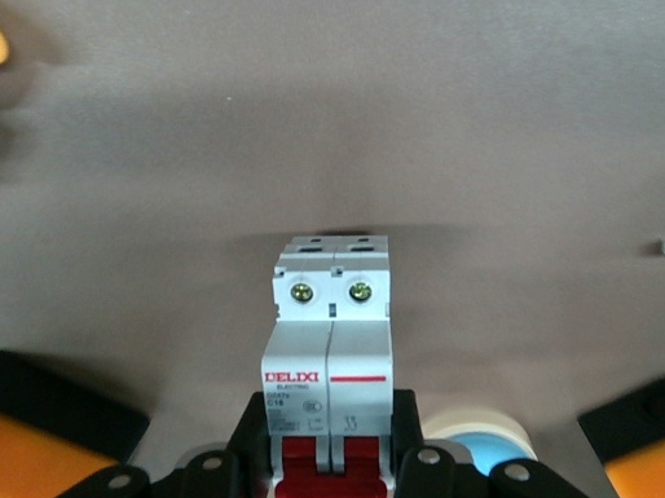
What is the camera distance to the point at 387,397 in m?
0.135

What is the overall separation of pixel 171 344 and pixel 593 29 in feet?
0.687

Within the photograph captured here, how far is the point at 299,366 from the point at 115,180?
0.381ft

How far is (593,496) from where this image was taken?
0.234m

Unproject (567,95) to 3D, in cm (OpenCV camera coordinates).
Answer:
(8.6, -5.6, 17.6)

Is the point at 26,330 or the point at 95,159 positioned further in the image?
the point at 26,330

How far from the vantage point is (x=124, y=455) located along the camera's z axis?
219 millimetres

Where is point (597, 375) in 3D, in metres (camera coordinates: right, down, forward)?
(0.117, 0.056, 0.214)

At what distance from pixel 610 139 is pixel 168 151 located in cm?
16.8

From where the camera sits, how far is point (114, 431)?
0.736 ft

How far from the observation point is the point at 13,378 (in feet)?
0.730

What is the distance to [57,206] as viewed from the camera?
8.15 inches

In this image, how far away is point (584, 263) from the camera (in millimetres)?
197

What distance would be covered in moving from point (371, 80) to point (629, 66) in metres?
0.093

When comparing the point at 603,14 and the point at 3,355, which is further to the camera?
the point at 3,355

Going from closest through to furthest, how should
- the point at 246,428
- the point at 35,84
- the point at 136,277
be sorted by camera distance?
the point at 246,428 < the point at 35,84 < the point at 136,277

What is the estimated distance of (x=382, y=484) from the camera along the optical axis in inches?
5.42

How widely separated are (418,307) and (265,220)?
73mm

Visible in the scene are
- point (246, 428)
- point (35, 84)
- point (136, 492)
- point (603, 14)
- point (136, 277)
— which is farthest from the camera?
point (136, 277)

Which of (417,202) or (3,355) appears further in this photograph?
(3,355)

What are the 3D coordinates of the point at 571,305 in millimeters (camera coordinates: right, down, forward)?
(100, 24, 204)

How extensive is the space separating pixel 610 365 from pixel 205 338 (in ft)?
0.581

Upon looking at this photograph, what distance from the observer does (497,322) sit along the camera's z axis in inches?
8.23
